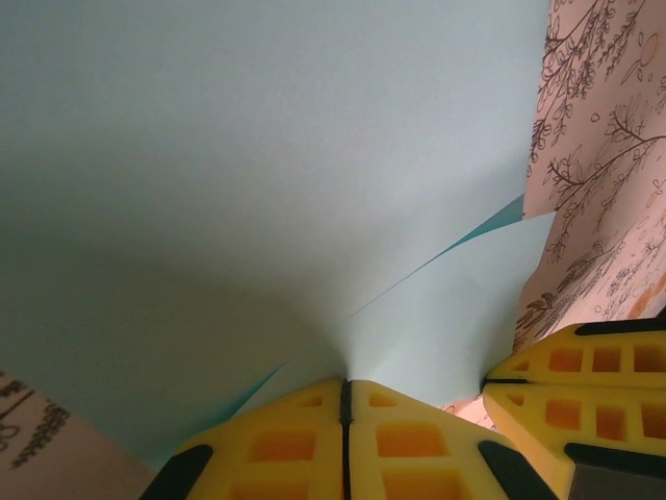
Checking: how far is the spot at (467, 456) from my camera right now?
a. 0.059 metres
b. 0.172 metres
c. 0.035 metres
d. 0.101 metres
a
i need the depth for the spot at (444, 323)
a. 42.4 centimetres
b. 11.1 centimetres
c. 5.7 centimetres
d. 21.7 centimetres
b
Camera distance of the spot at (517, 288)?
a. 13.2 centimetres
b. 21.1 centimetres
a
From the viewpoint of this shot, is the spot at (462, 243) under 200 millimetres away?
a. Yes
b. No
a
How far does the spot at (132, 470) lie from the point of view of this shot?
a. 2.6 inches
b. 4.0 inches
a
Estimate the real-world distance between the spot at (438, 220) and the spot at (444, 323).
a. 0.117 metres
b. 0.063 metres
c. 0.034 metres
c
